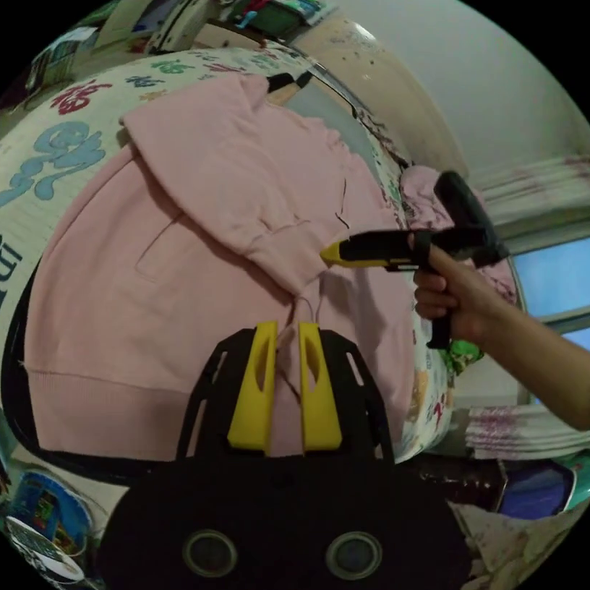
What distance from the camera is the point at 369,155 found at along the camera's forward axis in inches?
36.44

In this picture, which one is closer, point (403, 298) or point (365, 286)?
point (365, 286)

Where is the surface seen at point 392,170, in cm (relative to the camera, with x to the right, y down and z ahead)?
(70.2, -90.6, 123.3)

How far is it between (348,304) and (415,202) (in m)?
1.086

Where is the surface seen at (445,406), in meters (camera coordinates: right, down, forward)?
(0.950, 0.657, 0.930)

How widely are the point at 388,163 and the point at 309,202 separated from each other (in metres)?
1.306

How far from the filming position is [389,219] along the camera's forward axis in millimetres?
758

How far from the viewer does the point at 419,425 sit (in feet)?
1.982

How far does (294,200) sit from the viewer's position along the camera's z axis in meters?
0.360

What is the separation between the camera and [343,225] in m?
0.456

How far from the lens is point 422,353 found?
27.38 inches

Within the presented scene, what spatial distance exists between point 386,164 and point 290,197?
1.257 meters

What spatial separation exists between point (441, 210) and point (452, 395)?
4.272ft

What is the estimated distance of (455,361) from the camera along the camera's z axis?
43.02 inches

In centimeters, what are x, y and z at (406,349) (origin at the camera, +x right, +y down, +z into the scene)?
(35.2, 16.2, 56.7)

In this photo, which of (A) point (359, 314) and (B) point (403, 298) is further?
(B) point (403, 298)

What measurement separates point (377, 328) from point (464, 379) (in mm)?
1491

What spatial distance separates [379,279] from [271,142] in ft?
1.320

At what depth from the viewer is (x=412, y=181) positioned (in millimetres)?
1150

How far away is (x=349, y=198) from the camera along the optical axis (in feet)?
1.771
